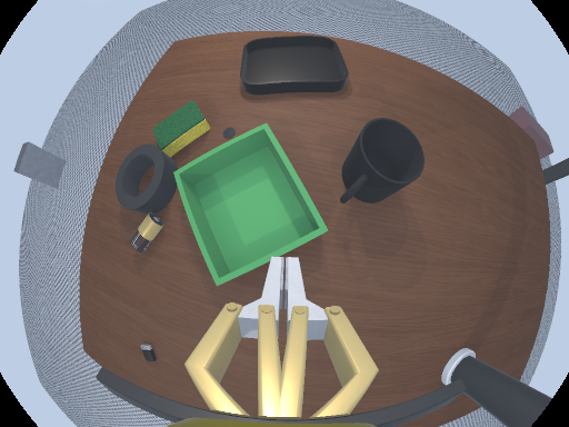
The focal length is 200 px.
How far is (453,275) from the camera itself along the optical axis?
0.865ft

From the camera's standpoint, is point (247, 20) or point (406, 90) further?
point (247, 20)

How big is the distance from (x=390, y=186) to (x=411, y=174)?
51mm

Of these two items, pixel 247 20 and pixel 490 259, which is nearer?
pixel 490 259

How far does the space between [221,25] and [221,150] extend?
8.707 ft

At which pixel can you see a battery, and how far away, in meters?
(146, 232), 0.268 meters

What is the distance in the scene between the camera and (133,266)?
0.288 meters

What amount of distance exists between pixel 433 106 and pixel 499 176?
0.249 meters

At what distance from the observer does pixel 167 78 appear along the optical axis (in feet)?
1.212

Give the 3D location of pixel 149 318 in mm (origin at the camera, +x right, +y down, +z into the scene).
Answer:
(-240, 186, 270)

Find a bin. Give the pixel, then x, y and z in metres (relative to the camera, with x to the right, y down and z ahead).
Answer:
(246, 204), at (-0.057, -0.014, 0.297)

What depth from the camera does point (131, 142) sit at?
337 mm

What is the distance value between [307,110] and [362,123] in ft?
0.336

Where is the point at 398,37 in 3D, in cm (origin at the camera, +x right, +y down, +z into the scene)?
(137.2, -212.1, 150.1)

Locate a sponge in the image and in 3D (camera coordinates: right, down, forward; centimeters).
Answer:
(180, 128), at (-17.6, -14.4, 29.2)

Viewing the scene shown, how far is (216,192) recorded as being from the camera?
0.992 ft

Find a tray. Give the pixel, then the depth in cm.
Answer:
(292, 66), 34.9 cm

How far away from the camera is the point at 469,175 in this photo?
0.971 feet

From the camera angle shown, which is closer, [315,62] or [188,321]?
[188,321]

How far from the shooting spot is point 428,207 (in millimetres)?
288

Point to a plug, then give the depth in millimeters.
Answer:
(148, 353), 246 millimeters

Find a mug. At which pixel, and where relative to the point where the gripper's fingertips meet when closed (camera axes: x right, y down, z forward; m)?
(386, 157), offset (0.164, -0.125, 0.162)

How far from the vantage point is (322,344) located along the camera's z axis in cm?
25.7
